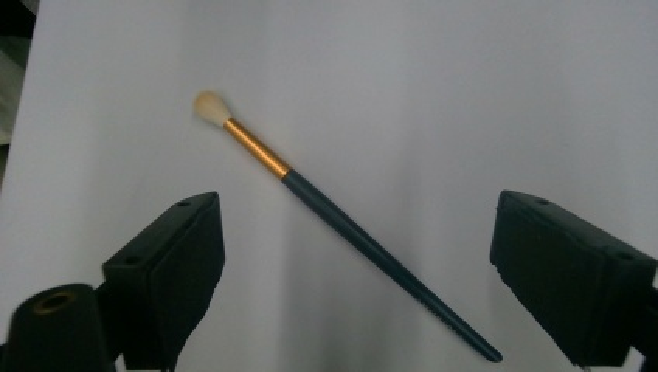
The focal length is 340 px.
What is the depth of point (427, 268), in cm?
13.8
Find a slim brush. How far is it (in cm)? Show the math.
Location: (342, 222)
Endpoints: (197, 95), (497, 350)
Apparent size = √((497 - 197)² + (350 - 95)²) = 394 px
Actual size ≈ 16.3 cm
Depth = focal length × actual size / apparent size = 340 × 16.3 / 394 = 14.1 cm
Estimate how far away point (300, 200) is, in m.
0.145
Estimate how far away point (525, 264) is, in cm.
8.2
